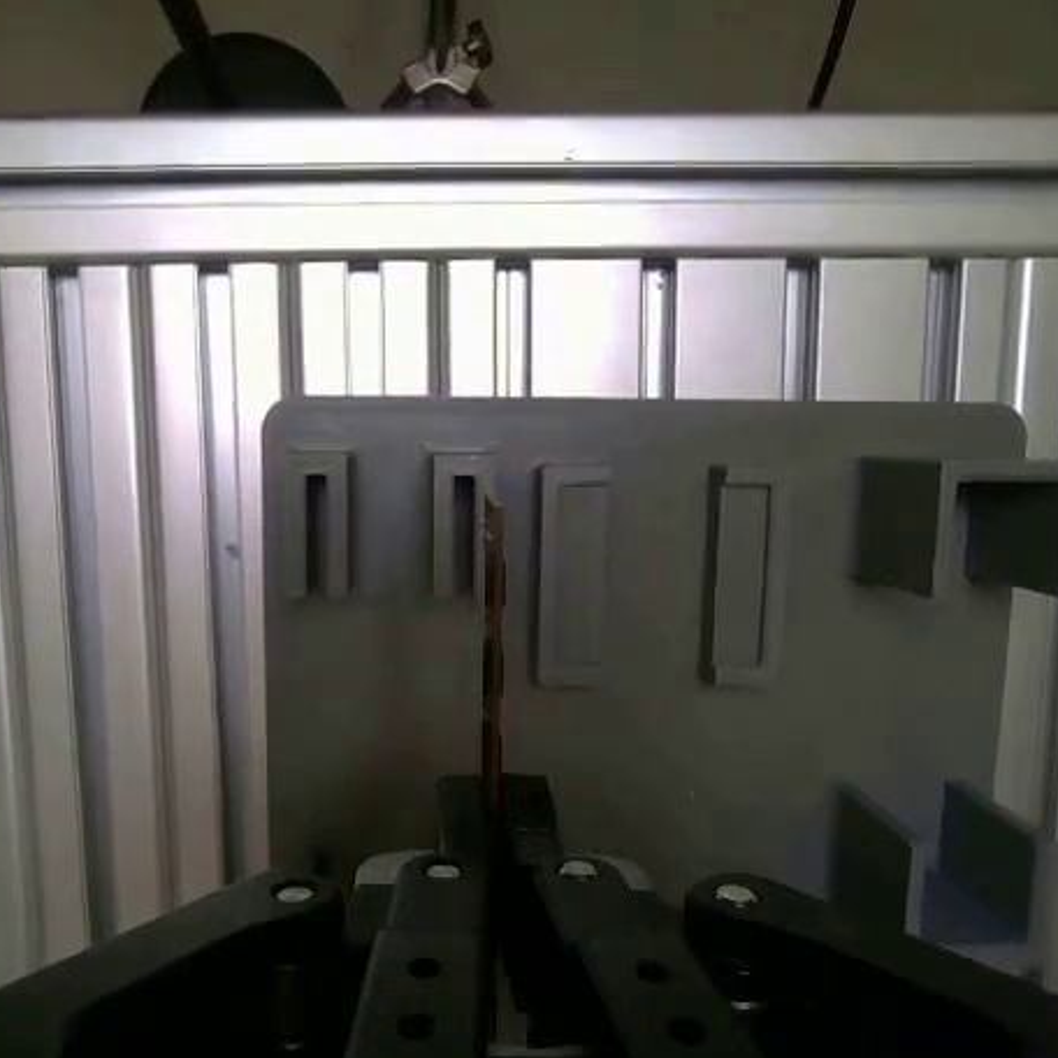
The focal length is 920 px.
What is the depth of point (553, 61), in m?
1.029
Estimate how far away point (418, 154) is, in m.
0.240
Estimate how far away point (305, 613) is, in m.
0.245
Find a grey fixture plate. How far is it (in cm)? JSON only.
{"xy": [706, 671], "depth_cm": 25.0}
